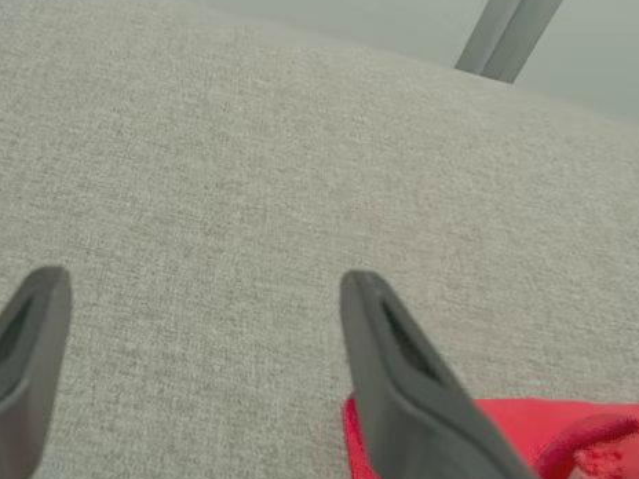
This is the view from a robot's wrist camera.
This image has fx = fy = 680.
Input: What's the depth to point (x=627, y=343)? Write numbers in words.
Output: Eleven inches
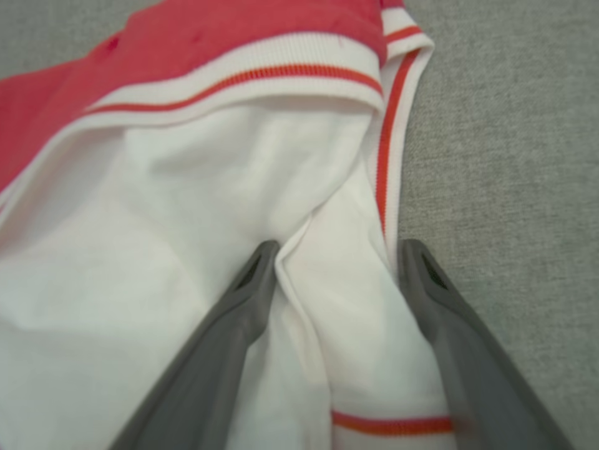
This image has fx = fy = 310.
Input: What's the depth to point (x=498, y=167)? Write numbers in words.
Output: Four inches
